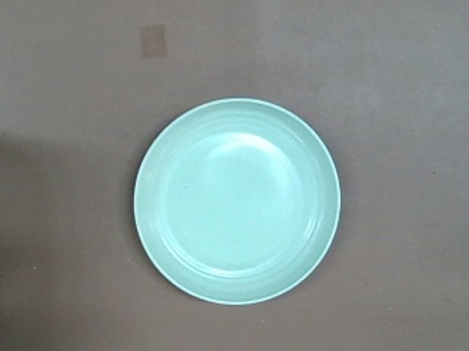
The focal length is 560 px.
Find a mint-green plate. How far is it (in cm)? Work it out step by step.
Pixel: (237, 200)
Edges: (237, 98), (237, 304)
Size in the image = 304 - 98 = 206 px
True size ≈ 19.9 cm
Depth = focal length * true size / size in the image = 560 * 19.9 / 206 = 54.1 cm
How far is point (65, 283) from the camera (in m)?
0.56
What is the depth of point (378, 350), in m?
0.59
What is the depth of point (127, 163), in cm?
54.9
